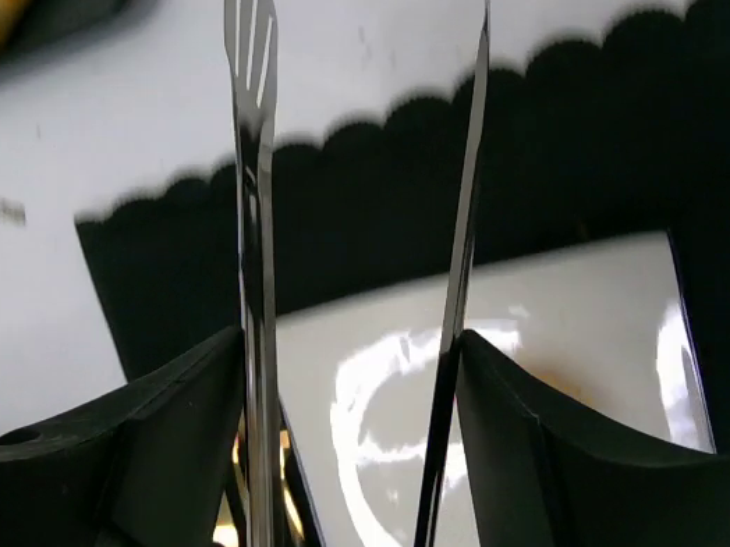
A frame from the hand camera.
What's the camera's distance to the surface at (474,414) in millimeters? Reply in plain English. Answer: That's 120 mm.
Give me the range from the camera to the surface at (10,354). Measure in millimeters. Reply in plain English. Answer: Estimated at 375 mm.
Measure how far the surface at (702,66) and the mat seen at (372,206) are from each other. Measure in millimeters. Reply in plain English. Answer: About 167 mm, straight-line.
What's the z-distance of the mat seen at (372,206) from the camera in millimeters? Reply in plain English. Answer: The camera is 288 mm from the mat seen at (372,206).
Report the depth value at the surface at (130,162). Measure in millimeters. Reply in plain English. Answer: I'd say 334 mm.
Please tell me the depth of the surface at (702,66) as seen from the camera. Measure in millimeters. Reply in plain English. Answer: Its depth is about 245 mm.
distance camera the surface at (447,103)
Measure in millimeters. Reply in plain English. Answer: It's roughly 279 mm from the lens.
